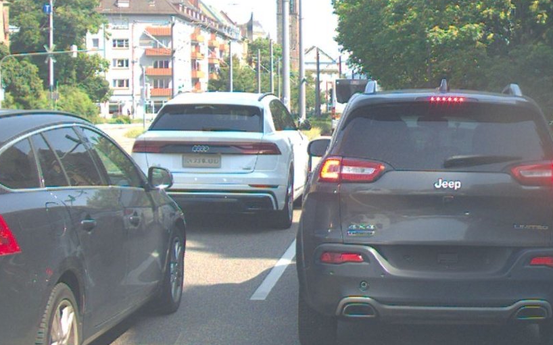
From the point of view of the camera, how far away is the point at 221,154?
13.0m

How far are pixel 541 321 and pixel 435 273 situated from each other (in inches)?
36.6

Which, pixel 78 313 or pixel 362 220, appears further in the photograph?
pixel 362 220

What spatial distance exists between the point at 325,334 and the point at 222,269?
14.0 feet

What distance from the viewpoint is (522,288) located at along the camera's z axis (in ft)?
20.3

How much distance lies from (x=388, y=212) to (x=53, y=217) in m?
1.89

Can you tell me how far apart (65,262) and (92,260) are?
2.84 ft

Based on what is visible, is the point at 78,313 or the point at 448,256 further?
the point at 448,256

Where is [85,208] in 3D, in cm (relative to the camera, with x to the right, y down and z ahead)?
(-98, 18, 587)

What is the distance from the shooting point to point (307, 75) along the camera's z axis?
2159 inches

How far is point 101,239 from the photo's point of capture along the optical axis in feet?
20.2

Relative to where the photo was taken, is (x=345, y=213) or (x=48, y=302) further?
(x=345, y=213)

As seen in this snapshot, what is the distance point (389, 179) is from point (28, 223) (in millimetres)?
2149

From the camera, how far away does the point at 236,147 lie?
13134 millimetres

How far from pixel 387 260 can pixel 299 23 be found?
161 ft

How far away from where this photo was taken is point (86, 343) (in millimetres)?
5975

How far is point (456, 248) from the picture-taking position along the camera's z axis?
6.28 meters

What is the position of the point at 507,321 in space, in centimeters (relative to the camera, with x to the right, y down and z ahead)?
(135, 84, 635)

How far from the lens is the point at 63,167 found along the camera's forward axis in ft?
19.6

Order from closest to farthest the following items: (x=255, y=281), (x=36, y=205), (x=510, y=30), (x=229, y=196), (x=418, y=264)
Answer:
(x=36, y=205), (x=418, y=264), (x=255, y=281), (x=229, y=196), (x=510, y=30)

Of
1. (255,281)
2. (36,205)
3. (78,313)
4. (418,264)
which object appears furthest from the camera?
(255,281)

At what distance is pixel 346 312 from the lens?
20.9 ft

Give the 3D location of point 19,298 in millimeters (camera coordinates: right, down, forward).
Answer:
(-1120, 524, 5035)
